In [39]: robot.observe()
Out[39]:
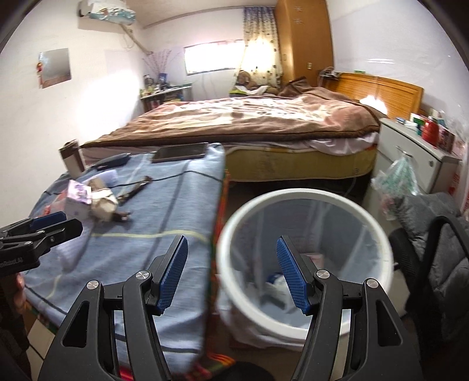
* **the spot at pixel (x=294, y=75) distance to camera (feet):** 5.5
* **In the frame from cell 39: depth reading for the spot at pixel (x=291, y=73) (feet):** 5.7
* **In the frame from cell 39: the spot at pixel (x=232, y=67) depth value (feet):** 7.4
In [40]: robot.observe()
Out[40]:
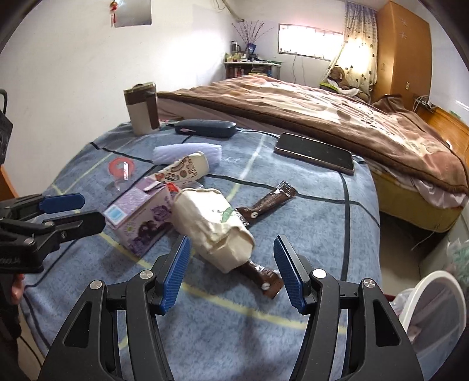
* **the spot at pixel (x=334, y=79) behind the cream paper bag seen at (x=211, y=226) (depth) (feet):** 5.2
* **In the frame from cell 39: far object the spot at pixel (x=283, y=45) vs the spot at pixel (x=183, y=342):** spot at pixel (x=283, y=45)
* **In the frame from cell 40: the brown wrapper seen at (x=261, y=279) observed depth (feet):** 0.5
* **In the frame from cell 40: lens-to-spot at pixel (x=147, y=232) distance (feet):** 0.6
